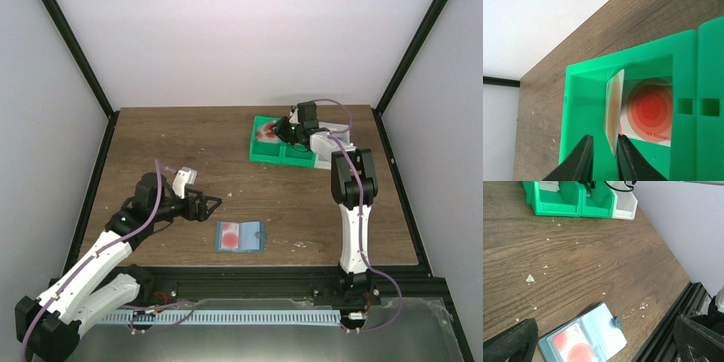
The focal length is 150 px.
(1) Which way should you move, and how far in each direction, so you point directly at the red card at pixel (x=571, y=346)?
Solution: The offset is 60 millimetres left and 156 millimetres down.
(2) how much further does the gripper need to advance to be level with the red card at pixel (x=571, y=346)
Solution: 108 millimetres forward.
